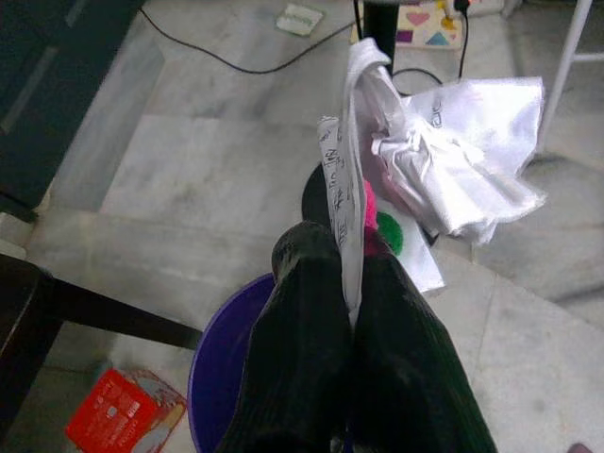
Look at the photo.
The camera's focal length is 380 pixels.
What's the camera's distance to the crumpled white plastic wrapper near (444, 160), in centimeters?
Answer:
10.6
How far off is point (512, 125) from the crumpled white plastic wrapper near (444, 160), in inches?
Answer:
0.9
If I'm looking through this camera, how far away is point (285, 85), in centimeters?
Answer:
93.1
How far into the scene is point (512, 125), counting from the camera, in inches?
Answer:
4.3
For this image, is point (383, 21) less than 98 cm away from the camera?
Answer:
Yes.
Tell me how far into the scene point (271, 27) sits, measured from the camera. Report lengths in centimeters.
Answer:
101.1
